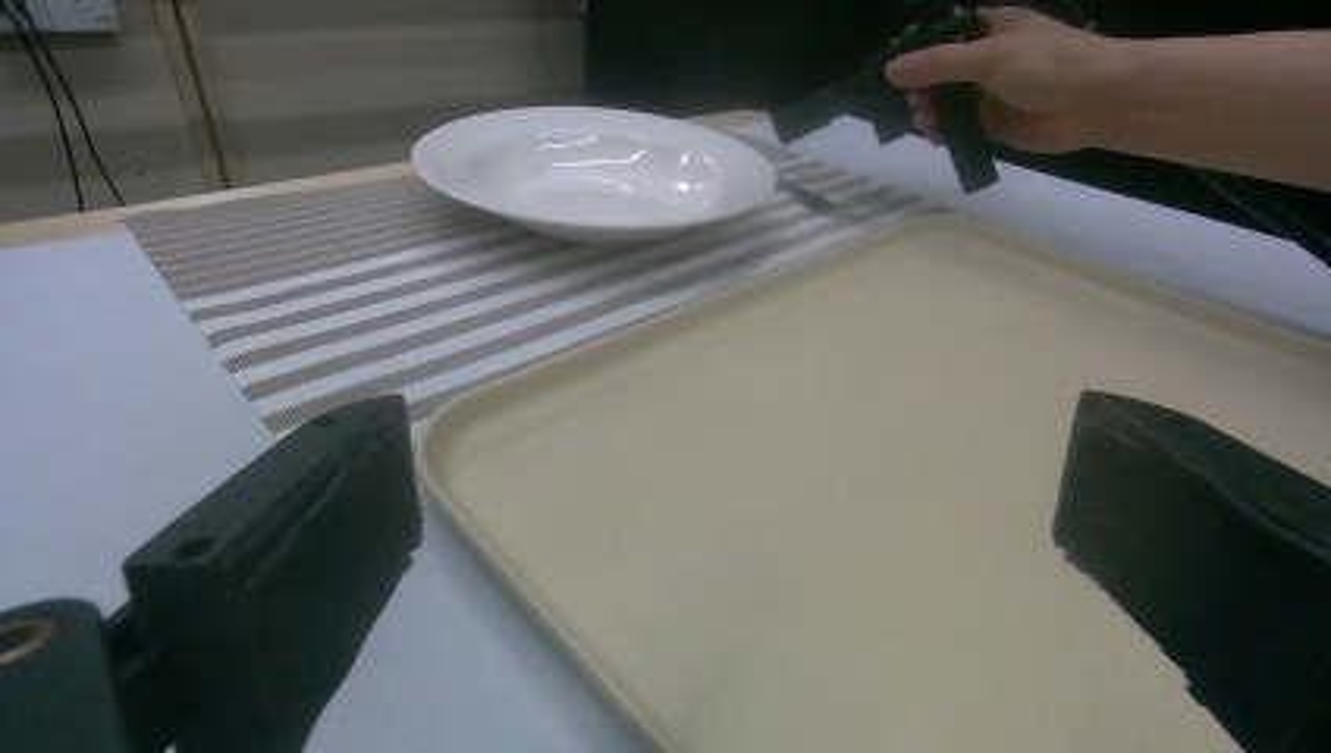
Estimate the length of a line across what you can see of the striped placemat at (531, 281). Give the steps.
Real span ≈ 35.7 cm
Opposite edges: (198, 327), (857, 236)
Span in the image = √((857 − 198)² + (327 − 236)²) = 665 px
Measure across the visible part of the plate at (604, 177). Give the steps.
Real span ≈ 20.2 cm
Opposite edges: (422, 175), (773, 175)
Span in the image = 773 − 422 = 351 px
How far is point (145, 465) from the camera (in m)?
0.22
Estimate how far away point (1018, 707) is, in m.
0.18
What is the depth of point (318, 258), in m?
0.34
